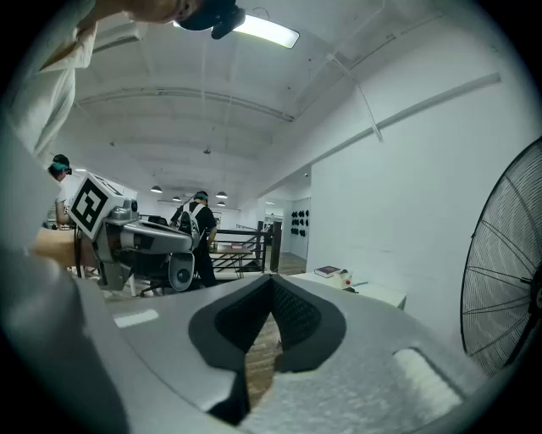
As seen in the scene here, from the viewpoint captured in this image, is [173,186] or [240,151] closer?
[240,151]

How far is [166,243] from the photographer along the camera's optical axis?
0.15m

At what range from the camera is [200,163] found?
4.38m

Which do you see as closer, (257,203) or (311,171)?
(311,171)

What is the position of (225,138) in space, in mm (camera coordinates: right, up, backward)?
(-1278, 2118, -3124)

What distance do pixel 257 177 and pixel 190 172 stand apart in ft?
9.65

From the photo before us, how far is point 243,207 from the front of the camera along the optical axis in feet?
17.85

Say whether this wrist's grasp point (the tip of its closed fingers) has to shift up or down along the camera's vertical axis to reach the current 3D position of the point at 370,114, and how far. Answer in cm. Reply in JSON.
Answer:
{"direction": "up", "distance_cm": 97.7}

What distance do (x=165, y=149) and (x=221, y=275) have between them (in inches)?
173.99

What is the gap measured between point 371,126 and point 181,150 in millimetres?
4922

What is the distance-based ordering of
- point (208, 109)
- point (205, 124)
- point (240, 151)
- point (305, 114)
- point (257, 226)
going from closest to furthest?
1. point (305, 114)
2. point (208, 109)
3. point (205, 124)
4. point (240, 151)
5. point (257, 226)

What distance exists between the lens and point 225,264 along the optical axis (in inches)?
102.43

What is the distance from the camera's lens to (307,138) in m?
1.75

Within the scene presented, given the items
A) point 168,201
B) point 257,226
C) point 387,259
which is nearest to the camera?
point 387,259

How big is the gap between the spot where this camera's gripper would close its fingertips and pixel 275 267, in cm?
282.7

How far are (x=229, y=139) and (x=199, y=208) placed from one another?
2.75 m

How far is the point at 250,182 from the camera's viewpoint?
5.18m

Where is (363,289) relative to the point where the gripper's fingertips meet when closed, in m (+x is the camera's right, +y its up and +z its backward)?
(0.702, -0.511, -0.655)

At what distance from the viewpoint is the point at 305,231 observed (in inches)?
177.16

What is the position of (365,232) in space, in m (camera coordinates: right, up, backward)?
(0.802, -0.152, -0.947)

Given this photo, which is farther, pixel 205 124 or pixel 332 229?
pixel 205 124

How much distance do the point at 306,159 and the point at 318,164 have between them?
0.21m

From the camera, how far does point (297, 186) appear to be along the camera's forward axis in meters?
4.59

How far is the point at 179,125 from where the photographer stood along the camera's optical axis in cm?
242.9

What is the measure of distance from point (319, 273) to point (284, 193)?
4.23m

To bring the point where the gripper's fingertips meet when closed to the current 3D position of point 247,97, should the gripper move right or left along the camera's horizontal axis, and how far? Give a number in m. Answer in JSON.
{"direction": "left", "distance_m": 0.408}

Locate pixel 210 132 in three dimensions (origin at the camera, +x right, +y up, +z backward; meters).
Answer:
(-1.634, 2.194, -2.870)
